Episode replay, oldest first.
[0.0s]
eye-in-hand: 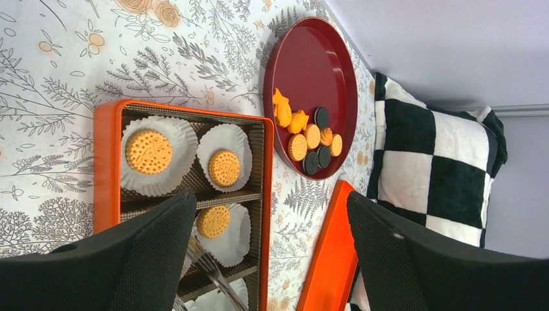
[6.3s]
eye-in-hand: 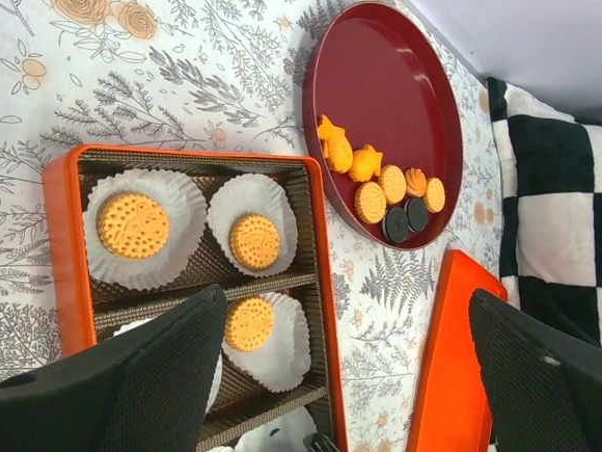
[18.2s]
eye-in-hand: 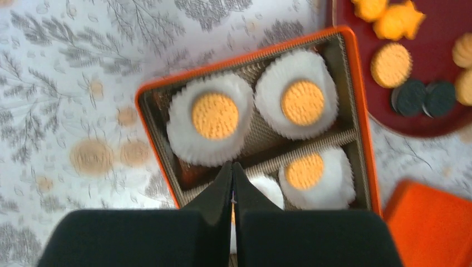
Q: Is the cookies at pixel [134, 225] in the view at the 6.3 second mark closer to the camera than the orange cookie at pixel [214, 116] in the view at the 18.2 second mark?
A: no
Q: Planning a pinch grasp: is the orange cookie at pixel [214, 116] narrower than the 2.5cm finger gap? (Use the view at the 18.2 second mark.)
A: no
